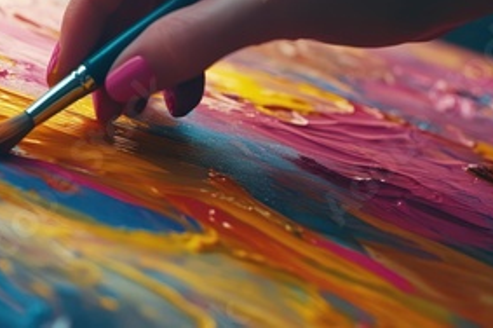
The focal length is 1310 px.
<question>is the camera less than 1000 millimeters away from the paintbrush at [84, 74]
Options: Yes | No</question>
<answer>Yes</answer>
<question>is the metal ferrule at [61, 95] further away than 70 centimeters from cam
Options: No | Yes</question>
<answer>No</answer>
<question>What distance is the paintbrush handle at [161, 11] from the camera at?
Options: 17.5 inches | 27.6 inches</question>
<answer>17.5 inches</answer>
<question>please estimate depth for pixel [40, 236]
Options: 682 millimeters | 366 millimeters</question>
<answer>366 millimeters</answer>
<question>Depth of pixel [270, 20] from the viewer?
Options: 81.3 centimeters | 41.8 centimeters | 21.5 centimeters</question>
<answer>41.8 centimeters</answer>
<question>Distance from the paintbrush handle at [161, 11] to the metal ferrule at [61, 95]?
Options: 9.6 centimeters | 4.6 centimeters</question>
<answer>4.6 centimeters</answer>
